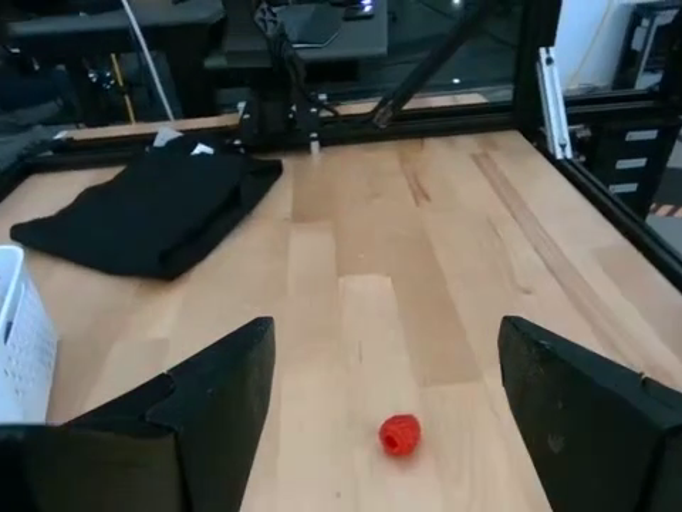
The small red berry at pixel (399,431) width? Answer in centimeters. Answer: 2.3 cm
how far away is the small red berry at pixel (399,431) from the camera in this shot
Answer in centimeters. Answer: 27.1 cm
